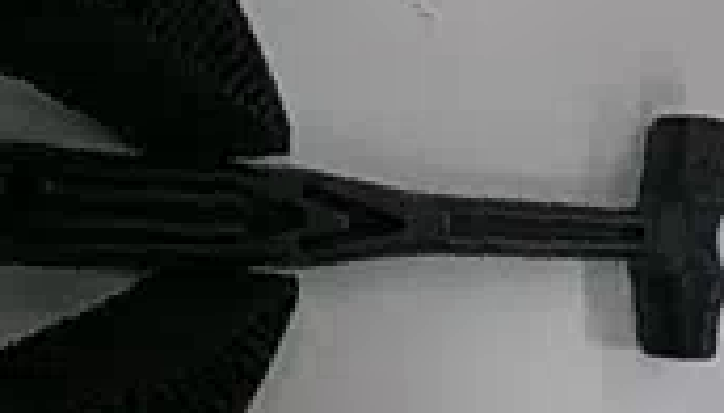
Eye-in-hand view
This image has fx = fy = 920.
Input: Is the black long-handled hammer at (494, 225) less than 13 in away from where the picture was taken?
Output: yes
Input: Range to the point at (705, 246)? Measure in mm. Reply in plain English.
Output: The point at (705, 246) appears at a camera distance of 230 mm.
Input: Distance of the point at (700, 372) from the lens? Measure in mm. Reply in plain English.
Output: The point at (700, 372) is at a depth of 254 mm.
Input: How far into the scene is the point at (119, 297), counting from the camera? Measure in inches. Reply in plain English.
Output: Looking through the camera, the point at (119, 297) is about 6.5 in away.
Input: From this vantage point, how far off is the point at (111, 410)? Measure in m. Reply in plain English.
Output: The camera is separated from the point at (111, 410) by 0.132 m.
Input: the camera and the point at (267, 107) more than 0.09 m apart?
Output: yes
